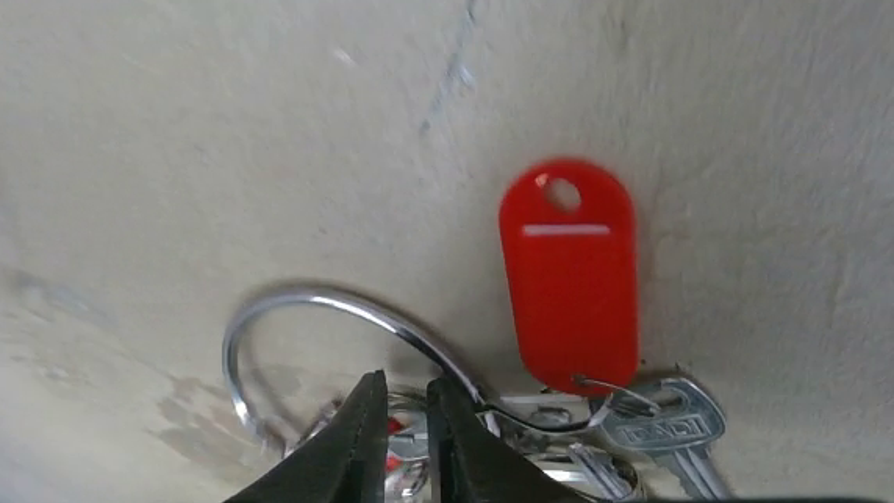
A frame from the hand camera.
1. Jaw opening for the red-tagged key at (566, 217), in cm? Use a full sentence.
The red-tagged key at (566, 217) is roughly 2 centimetres across.
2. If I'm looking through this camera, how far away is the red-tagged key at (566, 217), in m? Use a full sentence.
The red-tagged key at (566, 217) lies at roughly 0.10 metres from the camera.
